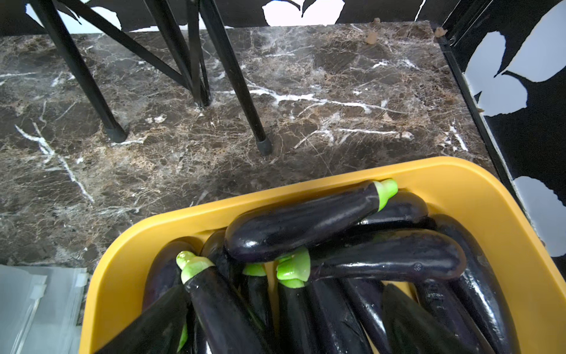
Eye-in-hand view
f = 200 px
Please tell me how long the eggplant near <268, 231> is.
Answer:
14.7 cm
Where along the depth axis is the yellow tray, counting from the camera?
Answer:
20.1 cm
